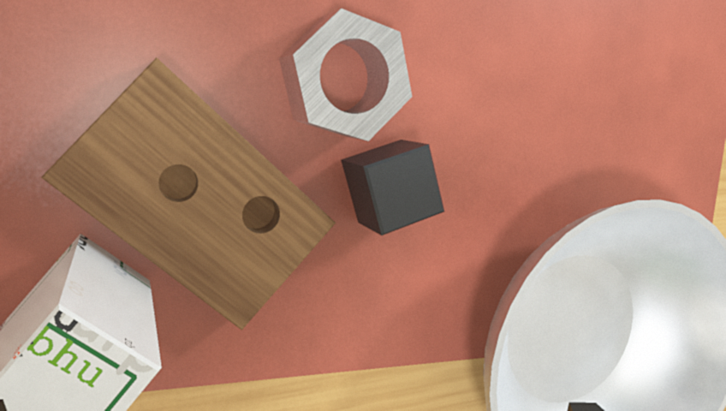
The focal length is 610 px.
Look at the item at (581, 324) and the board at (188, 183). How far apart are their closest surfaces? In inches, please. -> about 2.8 inches
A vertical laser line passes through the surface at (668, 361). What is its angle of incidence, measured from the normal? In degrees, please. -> about 47 degrees
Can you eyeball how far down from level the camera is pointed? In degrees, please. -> about 67 degrees
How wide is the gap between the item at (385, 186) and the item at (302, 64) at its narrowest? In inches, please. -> about 0.3 inches
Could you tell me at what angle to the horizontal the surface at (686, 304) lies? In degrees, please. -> about 51 degrees
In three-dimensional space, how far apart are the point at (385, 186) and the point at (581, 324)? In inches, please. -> about 5.2 inches
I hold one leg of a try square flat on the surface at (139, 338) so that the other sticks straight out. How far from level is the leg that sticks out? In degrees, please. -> about 0 degrees
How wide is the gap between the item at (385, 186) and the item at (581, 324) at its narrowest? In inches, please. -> about 1.5 inches
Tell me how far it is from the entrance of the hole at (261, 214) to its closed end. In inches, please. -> about 0.3 inches
